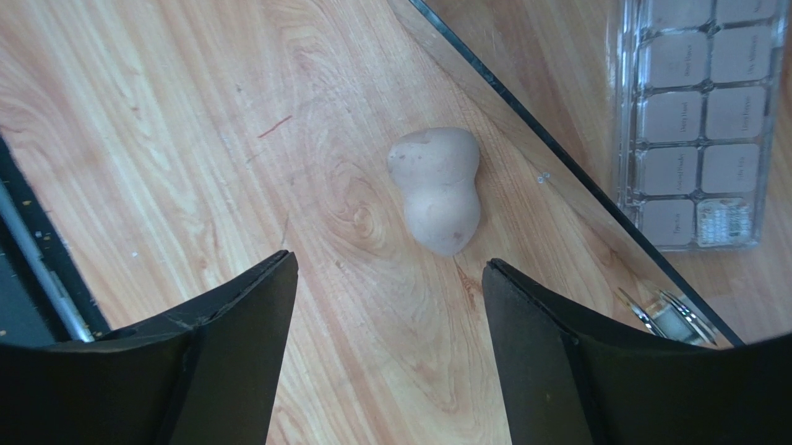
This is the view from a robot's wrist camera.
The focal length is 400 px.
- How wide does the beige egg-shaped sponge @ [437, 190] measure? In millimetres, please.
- 34 mm.
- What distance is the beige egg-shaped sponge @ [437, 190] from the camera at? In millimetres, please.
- 174 mm.
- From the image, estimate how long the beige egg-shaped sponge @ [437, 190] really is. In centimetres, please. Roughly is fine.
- 6 cm.
